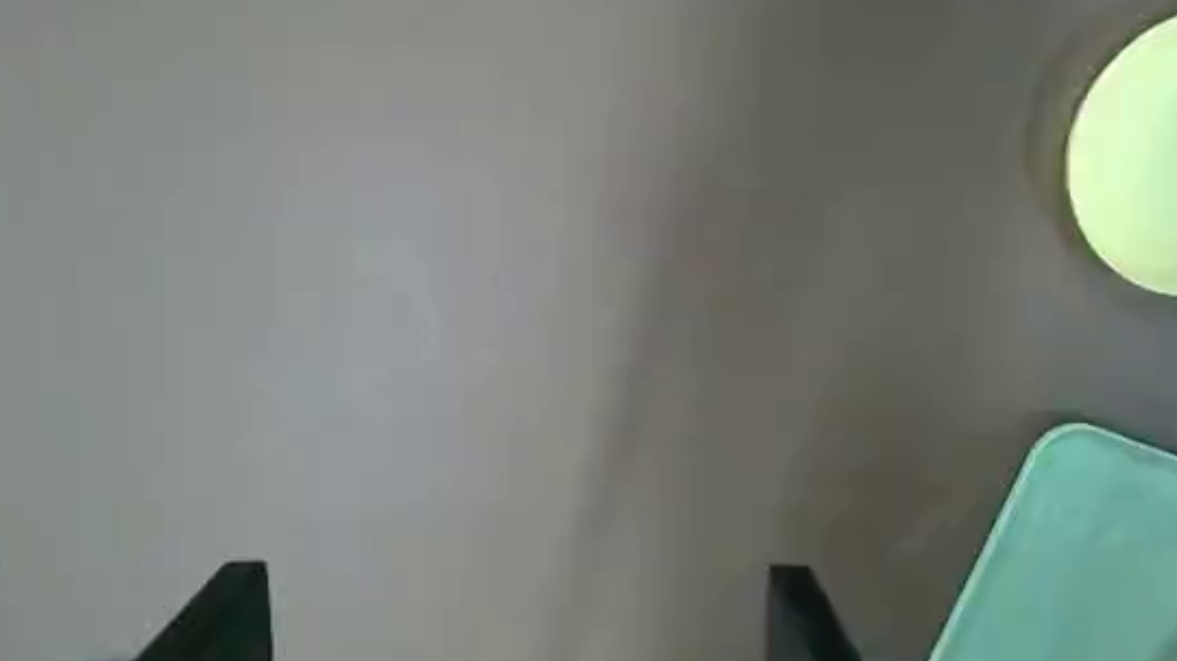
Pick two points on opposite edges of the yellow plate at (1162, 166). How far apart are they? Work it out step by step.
Physical size ≈ 17.5 cm
Opposite edges: (1163, 22), (1163, 291)
Size in the image = 291 - 22 = 269 px
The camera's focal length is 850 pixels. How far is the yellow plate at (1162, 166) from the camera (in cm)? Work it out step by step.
Depth = focal length × physical size / size in the image = 850 × 17.5 / 269 = 55.3 cm
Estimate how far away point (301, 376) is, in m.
0.586
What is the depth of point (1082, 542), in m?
0.609
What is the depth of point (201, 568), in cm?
61.1
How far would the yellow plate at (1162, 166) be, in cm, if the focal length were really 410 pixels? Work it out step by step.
Depth = focal length × physical size / size in the image = 410 × 17.5 / 269 = 26.7 cm
